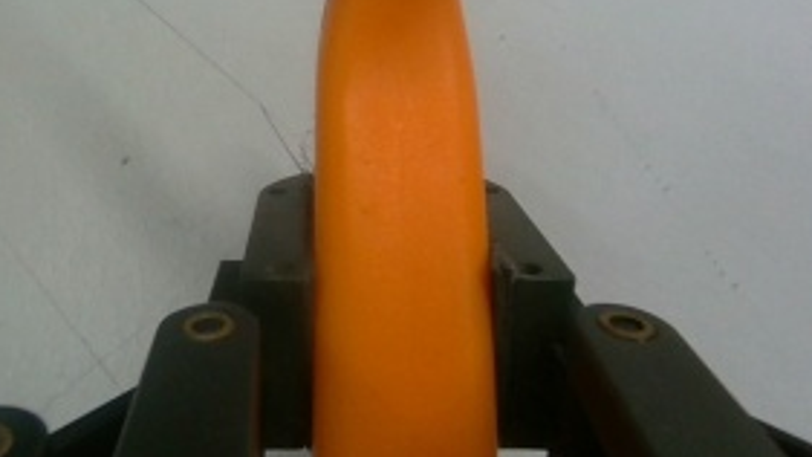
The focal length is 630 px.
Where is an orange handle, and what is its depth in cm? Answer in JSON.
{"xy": [406, 429], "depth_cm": 7.3}
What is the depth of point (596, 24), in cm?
23.5
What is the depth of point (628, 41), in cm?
23.1
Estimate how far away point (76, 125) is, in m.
0.218
